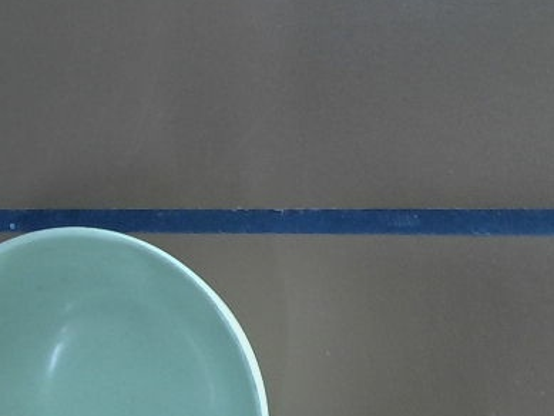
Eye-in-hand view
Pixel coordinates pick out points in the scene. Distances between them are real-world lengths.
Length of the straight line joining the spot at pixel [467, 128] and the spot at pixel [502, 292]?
roughly 64 mm

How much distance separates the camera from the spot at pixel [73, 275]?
roughly 252 mm

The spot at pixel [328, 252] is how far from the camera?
roughly 261 mm

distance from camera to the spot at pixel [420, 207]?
roughly 255 mm

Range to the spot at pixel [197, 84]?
roughly 275 mm

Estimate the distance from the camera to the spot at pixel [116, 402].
roughly 266 mm

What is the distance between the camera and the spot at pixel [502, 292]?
roughly 247 mm

